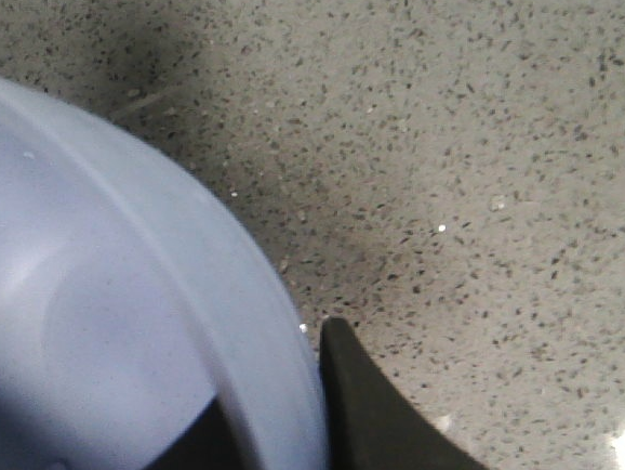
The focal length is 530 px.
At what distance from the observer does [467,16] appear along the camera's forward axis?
185 millimetres

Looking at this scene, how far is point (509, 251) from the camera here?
177mm

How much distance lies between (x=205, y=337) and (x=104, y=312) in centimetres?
9.1

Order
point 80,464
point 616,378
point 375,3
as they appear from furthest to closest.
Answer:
point 375,3 > point 616,378 > point 80,464

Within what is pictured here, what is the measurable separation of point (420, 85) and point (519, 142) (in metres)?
0.039

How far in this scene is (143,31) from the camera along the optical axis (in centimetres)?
20.4

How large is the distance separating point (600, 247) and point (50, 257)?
0.567 feet

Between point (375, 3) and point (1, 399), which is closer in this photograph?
point (1, 399)

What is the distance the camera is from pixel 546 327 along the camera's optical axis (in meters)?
0.174

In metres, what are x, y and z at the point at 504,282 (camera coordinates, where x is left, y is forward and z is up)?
(-0.063, 0.177, -0.015)

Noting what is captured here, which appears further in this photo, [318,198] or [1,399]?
[318,198]

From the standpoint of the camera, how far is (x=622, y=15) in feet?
0.581

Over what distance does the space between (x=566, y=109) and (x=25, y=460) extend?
0.647 ft

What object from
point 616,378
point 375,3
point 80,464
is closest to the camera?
point 80,464

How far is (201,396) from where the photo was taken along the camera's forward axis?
0.137 meters

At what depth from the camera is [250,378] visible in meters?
0.081

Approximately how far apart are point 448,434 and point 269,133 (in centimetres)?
11.9

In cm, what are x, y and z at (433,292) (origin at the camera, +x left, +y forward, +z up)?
(-4.1, 18.0, -1.9)

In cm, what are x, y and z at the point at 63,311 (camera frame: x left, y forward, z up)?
(7.6, 16.2, -2.3)

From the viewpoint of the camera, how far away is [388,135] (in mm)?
187

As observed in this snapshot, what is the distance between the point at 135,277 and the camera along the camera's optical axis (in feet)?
0.467

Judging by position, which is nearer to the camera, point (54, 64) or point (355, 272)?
point (355, 272)

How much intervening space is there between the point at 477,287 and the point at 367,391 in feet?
0.342
